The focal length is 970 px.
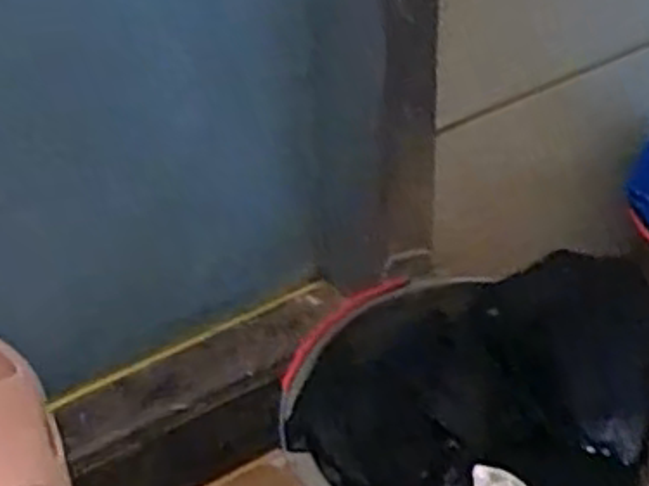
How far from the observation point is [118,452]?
0.758m

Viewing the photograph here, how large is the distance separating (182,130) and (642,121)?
0.440 m

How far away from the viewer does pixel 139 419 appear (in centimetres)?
76.8

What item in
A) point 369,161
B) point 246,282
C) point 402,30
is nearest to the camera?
point 402,30

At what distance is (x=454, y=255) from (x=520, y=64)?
0.163 m

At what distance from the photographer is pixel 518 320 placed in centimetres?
66.8

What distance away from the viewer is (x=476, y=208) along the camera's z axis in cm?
81.4

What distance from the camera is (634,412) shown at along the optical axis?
2.123 ft

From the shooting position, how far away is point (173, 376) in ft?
2.601

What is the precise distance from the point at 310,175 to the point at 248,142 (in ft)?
0.195

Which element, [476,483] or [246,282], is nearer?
[476,483]

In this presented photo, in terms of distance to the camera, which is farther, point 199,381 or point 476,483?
point 199,381

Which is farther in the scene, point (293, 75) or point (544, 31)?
point (544, 31)

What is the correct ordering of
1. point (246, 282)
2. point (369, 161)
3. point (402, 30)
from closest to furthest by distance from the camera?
point (402, 30), point (369, 161), point (246, 282)

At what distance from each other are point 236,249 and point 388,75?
0.207m

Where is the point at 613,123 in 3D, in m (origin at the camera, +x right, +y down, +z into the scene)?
(0.261, -0.108, 0.869)

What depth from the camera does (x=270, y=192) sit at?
737mm

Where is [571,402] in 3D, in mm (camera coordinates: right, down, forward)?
(171, 110, 652)

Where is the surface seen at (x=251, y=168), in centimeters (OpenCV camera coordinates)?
(-5.1, -5.2, 71.4)

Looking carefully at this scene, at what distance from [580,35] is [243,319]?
0.362 m

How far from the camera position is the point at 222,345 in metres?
0.816

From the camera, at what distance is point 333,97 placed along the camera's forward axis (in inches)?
25.92

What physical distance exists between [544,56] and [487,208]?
13.3 centimetres
